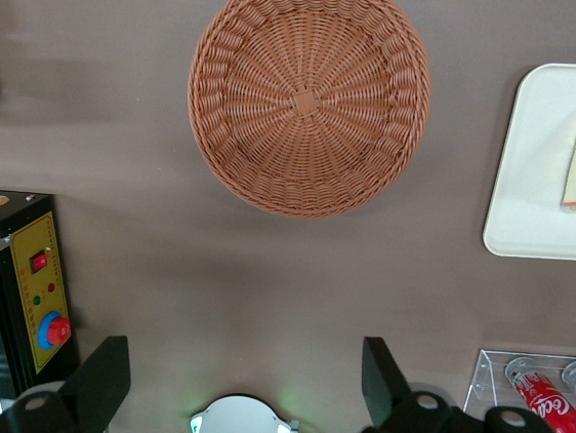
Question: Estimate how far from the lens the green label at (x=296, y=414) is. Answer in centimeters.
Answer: This image doesn't seem to have a green label in it.

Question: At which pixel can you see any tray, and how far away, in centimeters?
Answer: (x=542, y=169), 54.6 centimetres

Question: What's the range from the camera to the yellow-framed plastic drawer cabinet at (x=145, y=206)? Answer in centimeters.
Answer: I'd need a view that shows the yellow-framed plastic drawer cabinet, and this one doesn't.

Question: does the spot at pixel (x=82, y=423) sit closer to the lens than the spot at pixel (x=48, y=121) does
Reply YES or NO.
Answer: YES.

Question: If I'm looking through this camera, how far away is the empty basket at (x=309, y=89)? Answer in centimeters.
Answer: 51.6 centimetres.

